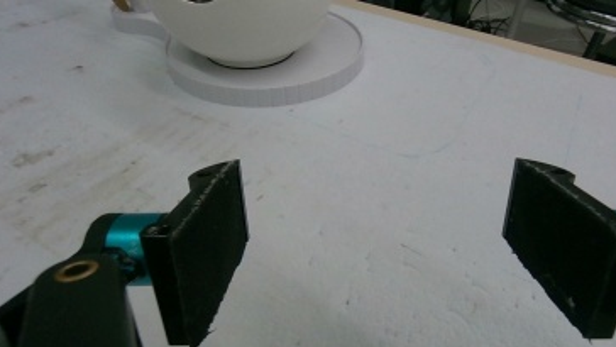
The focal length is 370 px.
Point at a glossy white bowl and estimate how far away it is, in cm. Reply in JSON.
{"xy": [246, 33], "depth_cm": 23.8}
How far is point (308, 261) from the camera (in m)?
0.179
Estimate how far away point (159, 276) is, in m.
0.072
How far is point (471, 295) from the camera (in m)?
0.169
